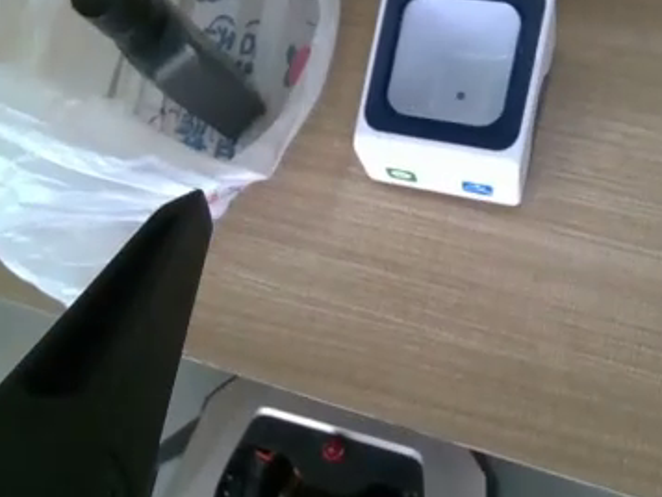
Input: Can you tell how far the surface at (557,303) is from the camera, in mm? Format: JSON
Output: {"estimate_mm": 339}
Input: I need the actual distance from the scanner seen at (451,65) to the bottle seen at (165,43), not the on-screen one. Measure in mm. Format: JSON
Output: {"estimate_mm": 150}
Input: Checking: how far is the bag seen at (47,186) from my camera right now, in mm? Format: JSON
Output: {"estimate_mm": 342}
Input: Guess how far the scanner seen at (451,65) is from the lens. Measure in mm. Format: JSON
Output: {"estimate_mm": 318}
